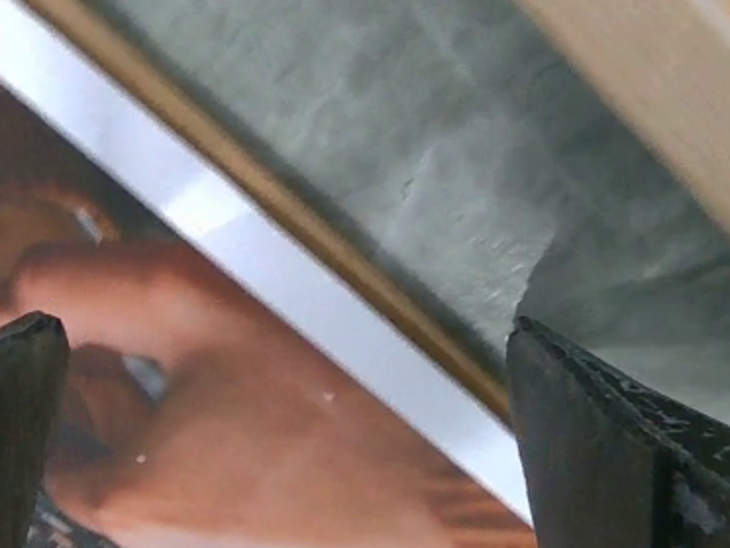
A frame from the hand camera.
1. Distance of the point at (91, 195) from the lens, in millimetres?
163mm
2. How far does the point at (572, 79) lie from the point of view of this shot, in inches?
5.0in
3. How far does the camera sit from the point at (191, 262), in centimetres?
16.5cm
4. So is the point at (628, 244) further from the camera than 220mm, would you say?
no
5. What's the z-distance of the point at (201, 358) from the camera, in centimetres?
17.8cm
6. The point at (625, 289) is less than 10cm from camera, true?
no
